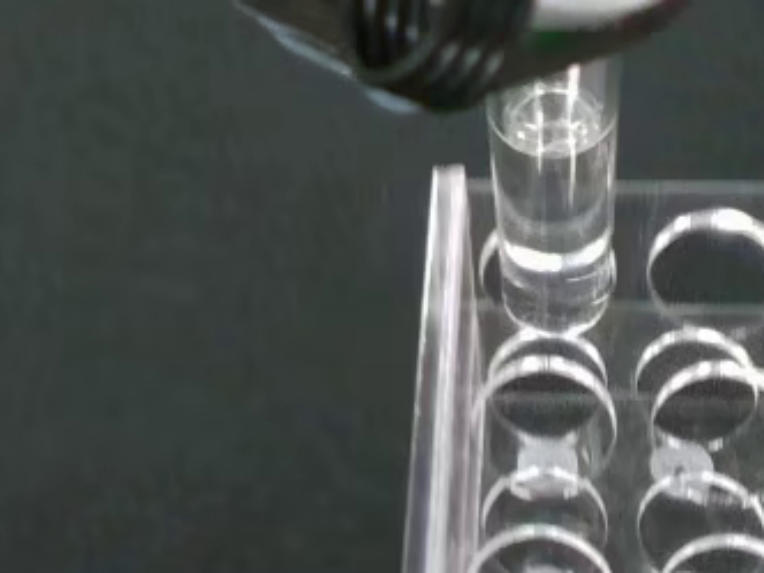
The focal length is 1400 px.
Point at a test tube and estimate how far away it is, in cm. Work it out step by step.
Pixel: (551, 199)
Edges: (493, 193), (613, 193)
Size in the image = 613 - 493 = 120 px
Physical size ~ 1.6 cm
Distance from the camera = focal length * physical size / size in the image = 1400 * 1.6 / 120 = 18.7 cm
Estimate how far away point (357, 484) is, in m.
0.270
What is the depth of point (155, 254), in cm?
30.3
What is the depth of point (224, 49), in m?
0.332
